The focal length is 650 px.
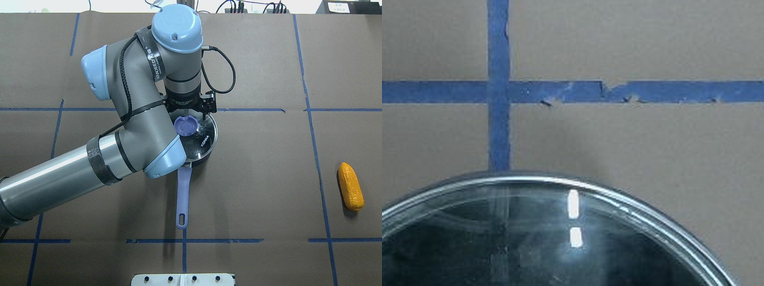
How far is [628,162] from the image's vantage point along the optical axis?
304 millimetres

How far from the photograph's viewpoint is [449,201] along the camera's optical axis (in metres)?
0.237

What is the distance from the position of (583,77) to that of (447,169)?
75mm

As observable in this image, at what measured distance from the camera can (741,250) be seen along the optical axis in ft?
1.034

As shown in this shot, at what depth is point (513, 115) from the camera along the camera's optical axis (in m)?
0.295

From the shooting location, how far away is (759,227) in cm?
31.6

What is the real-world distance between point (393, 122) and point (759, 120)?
0.552 ft

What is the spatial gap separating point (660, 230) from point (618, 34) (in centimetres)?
10.2

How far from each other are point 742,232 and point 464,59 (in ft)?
0.497

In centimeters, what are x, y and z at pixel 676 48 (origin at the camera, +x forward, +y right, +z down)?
(30.6, 4.7, -4.4)

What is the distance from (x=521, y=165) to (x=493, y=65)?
0.048 m

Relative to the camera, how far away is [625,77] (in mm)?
303

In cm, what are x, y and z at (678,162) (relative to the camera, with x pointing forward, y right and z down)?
(30.8, 4.8, 0.9)

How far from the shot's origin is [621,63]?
0.991 ft

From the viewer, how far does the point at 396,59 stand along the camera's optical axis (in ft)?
0.936

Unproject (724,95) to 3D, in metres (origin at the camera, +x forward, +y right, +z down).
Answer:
(0.311, 0.069, -0.022)

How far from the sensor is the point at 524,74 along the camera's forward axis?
0.295 meters

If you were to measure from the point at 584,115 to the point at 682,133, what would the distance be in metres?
0.046
